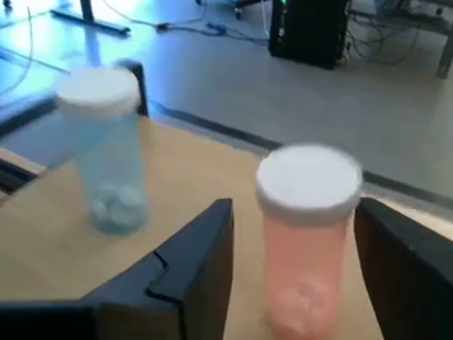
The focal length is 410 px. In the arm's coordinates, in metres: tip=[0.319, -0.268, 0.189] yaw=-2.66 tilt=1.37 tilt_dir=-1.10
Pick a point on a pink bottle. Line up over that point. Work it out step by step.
Pink bottle: at (307, 237)
Where the gripper would land: (301, 213)
Gap right in the image: about 0.000 m
Gap up in the image: about -0.010 m
Image right, in the arm's axes = (cos(yaw), sin(yaw)) = (cos(-2.66), sin(-2.66)) = (-0.886, -0.463)
Image up, in the arm's axes = (-sin(yaw), cos(yaw)) = (0.463, -0.886)
Move = gap right * image right + gap up * image up = 0.000 * (-0.886, -0.463) + (-0.010) * (0.463, -0.886) = (-0.005, 0.009) m
Target = tip + move = (0.319, -0.268) + (-0.005, 0.009) = (0.314, -0.259) m
Distance to move = sqrt((-0.005)^2 + 0.009^2) = 0.010 m
Already lined up (within 0.02 m)? 0.010 < 0.02, so yes
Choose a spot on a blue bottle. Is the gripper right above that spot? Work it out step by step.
Blue bottle: at (105, 156)
Where the gripper would land: (301, 213)
Gap right in the image: about -0.066 m
Gap up in the image: about 0.039 m
Image right, in the arm's axes = (cos(yaw), sin(yaw)) = (cos(-2.66), sin(-2.66)) = (-0.886, -0.463)
Image up, in the arm's axes = (-sin(yaw), cos(yaw)) = (0.463, -0.886)
Move = gap right * image right + gap up * image up = -0.066 * (-0.886, -0.463) + 0.039 * (0.463, -0.886) = (0.077, -0.004) m
Target = tip + move = (0.319, -0.268) + (0.077, -0.004) = (0.396, -0.272) m
Distance to move = sqrt(0.077^2 + (-0.004)^2) = 0.077 m
Lined up (within 0.02 m)? 0.077 >= 0.02, so no
